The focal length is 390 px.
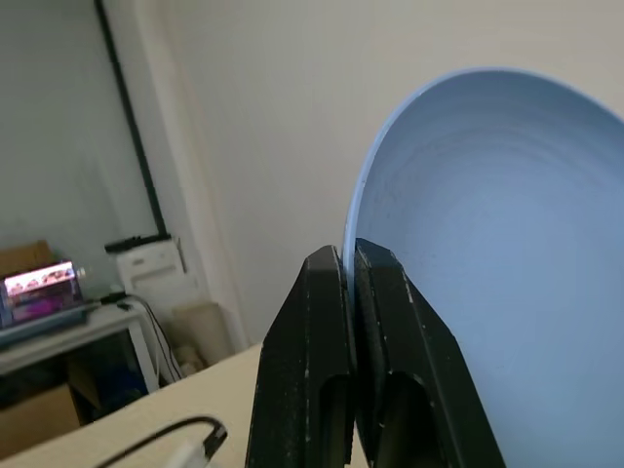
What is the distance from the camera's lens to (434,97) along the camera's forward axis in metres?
0.125

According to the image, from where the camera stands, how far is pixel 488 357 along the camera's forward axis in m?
0.121

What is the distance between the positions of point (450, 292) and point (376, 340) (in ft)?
0.223

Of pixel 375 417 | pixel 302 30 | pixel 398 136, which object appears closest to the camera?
pixel 375 417

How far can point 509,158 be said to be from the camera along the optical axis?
0.498 ft

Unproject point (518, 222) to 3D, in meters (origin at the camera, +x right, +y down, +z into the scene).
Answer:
(0.080, -0.004, 0.145)

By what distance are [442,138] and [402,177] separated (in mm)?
25

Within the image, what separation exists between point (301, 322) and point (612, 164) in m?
0.168

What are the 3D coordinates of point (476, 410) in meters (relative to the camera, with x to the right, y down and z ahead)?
(0.026, 0.027, 0.058)

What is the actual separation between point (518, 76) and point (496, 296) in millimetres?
83

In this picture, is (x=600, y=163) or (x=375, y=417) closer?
(x=375, y=417)

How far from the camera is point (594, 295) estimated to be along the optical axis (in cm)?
14.3

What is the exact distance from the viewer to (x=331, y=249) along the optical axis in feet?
0.288

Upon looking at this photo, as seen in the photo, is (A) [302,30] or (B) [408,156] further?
(A) [302,30]

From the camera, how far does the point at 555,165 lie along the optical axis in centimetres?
15.9

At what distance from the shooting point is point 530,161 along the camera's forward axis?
0.155 metres

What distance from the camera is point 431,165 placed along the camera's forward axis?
0.132m

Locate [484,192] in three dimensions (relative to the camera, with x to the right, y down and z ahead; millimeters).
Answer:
(66, -16, 143)

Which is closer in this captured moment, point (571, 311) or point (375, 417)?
point (375, 417)

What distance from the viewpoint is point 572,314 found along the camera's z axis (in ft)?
0.452

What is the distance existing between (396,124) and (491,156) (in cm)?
5.4

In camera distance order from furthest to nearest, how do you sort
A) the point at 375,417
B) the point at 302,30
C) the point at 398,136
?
the point at 302,30 → the point at 398,136 → the point at 375,417

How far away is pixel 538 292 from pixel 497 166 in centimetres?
5.0
